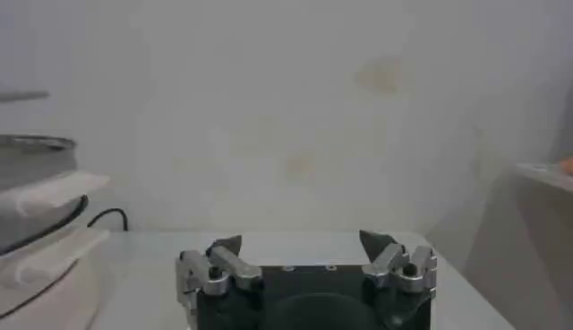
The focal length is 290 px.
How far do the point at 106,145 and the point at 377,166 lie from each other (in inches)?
21.57

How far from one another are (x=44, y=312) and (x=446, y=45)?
27.99 inches

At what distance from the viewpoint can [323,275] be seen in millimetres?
125

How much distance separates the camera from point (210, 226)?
0.625 m

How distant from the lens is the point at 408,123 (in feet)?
1.918

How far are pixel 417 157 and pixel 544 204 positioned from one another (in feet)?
1.033

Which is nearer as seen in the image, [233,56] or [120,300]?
[120,300]

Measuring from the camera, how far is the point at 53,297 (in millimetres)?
293

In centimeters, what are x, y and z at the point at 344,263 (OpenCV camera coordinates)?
(9.8, 16.5, 51.3)

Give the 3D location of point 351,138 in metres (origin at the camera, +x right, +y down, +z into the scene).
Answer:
(0.126, -0.062, 0.589)

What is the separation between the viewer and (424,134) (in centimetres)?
59.1

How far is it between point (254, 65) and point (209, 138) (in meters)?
0.166

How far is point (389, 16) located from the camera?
0.535m

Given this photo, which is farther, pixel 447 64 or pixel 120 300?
pixel 447 64

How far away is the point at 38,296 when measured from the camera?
0.279 meters

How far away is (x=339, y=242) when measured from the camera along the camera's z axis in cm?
58.7

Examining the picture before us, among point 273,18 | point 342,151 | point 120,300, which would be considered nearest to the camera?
point 120,300

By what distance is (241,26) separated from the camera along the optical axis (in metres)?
0.532

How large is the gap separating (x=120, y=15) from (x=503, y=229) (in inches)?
35.24

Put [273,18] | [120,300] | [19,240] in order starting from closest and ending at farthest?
[19,240]
[120,300]
[273,18]

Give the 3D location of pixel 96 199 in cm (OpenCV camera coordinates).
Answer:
(-40.3, 6.3, 60.5)

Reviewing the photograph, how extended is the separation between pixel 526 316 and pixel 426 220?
14.68 inches
